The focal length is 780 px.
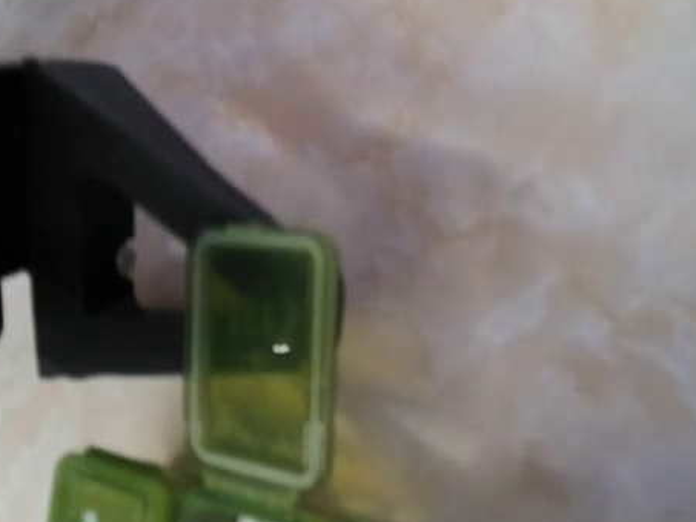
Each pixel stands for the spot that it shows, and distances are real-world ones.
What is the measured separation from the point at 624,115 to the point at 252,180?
0.083 m

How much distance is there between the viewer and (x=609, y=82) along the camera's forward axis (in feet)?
0.454

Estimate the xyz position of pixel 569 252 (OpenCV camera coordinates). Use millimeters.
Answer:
(38, -1, 133)

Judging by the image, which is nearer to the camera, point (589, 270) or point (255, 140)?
point (589, 270)

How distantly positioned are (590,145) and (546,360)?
0.040m

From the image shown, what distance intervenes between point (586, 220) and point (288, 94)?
0.079 metres

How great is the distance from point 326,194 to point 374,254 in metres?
0.019

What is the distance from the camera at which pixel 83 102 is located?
0.141 m

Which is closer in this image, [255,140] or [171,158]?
[171,158]

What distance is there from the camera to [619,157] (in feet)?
0.436

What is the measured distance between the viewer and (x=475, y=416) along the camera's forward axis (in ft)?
0.434

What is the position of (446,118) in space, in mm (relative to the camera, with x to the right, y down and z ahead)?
(20, -28, 154)

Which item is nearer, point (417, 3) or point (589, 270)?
point (589, 270)

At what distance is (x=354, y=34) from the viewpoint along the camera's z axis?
0.175 meters

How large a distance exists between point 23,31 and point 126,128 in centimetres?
15.2

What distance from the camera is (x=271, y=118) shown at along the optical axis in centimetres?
18.0

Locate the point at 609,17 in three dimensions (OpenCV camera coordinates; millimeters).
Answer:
(50, -47, 142)

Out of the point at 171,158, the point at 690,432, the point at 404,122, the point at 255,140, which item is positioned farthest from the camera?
the point at 255,140

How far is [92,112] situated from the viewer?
0.140 m

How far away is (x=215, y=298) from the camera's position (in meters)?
0.126

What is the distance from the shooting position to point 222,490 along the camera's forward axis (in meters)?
0.125

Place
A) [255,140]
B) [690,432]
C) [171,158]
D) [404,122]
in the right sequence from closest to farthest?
[690,432]
[171,158]
[404,122]
[255,140]

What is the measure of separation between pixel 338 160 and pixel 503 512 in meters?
0.079
